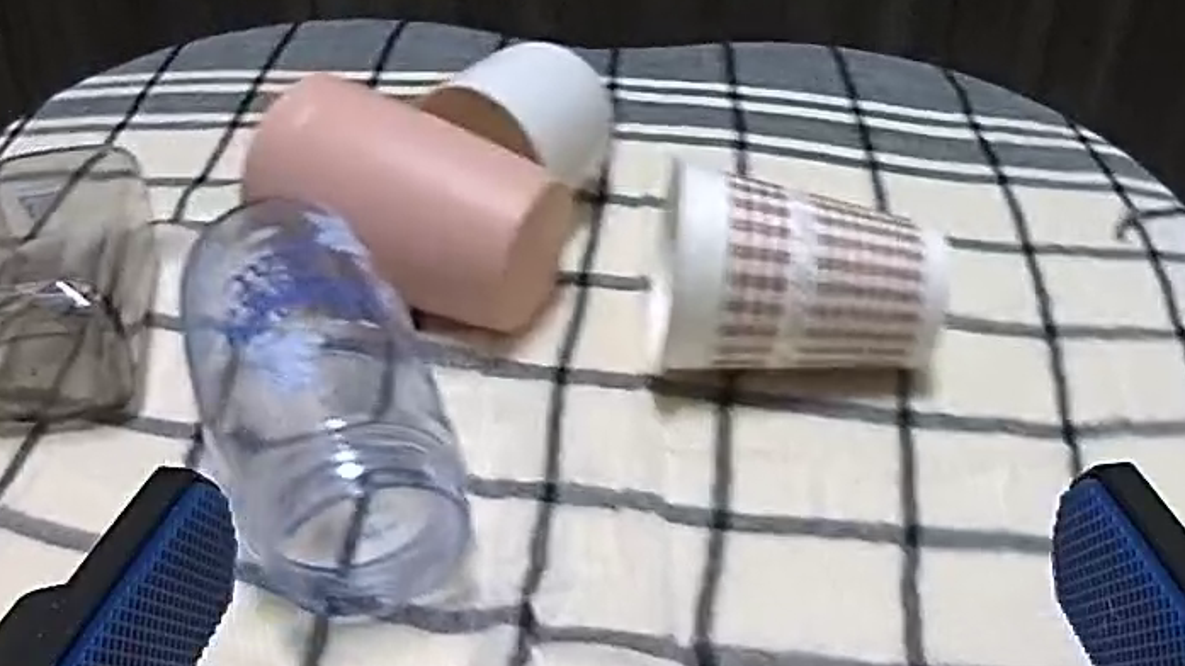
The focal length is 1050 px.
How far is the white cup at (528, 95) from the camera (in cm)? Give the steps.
Physical size ≈ 6.1 cm
Endpoints: (472, 66), (609, 138)
Apparent size = √((609 − 472)² + (138 − 66)²) = 155 px
Depth = focal length × physical size / apparent size = 1050 × 6.1 / 155 = 41.3 cm
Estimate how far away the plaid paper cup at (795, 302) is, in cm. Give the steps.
Physical size ≈ 5.6 cm
Endpoints: (781, 368), (819, 197)
Apparent size = √((819 − 781)² + (368 − 197)²) = 175 px
Depth = focal length × physical size / apparent size = 1050 × 5.6 / 175 = 33.6 cm
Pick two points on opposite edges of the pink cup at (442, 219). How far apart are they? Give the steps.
Physical size ≈ 11.7 cm
Endpoints: (256, 132), (556, 273)
Apparent size = √((556 − 256)² + (273 − 132)²) = 331 px
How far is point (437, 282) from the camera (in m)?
0.342
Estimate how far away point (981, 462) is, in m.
0.319
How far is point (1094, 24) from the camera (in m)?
0.891
